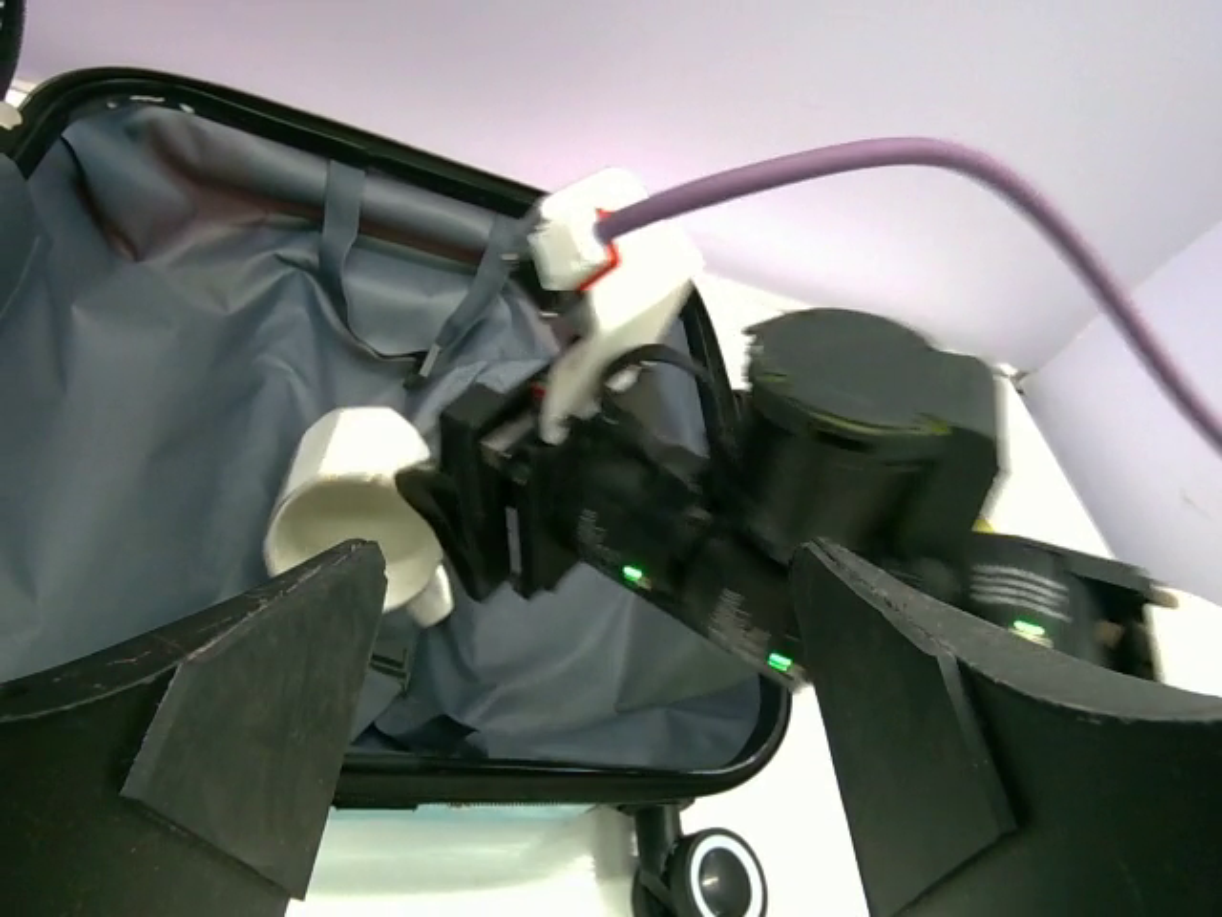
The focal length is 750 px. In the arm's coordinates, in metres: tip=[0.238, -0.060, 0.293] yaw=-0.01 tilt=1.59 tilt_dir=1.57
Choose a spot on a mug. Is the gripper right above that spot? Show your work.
Mug: at (344, 501)
Where the gripper would land: (404, 801)
Offset right in the image ≈ -0.051 m
Offset up in the image ≈ 0.151 m
Image right, in the arm's axes = (cos(yaw), sin(yaw)) = (cos(-0.01), sin(-0.01)) = (1.000, -0.010)
Image up, in the arm's axes = (-sin(yaw), cos(yaw)) = (0.010, 1.000)
Move = offset right × image right + offset up × image up = -0.051 × (1.000, -0.010) + 0.151 × (0.010, 1.000) = (-0.049, 0.152) m
Goal = tip + move = (0.238, -0.060) + (-0.049, 0.152) = (0.189, 0.092) m
Distance to move = √((-0.049)² + 0.152²) = 0.160 m
Lined up (within 0.02 m)? 0.160 ≥ 0.02, so no
